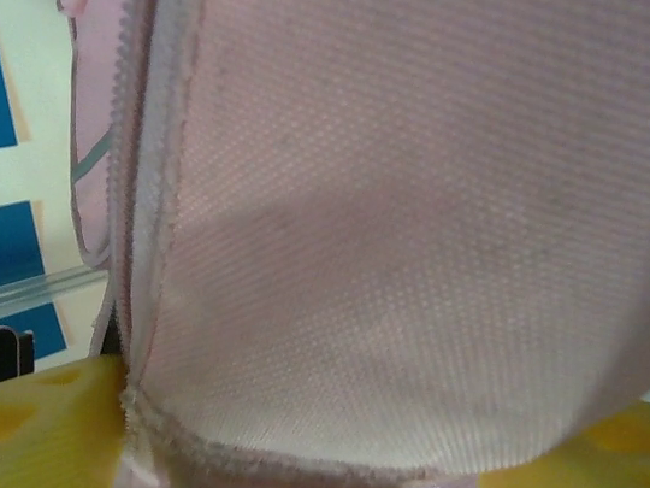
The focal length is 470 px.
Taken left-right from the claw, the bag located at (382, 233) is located 10 mm right.
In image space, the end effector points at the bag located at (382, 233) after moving up.
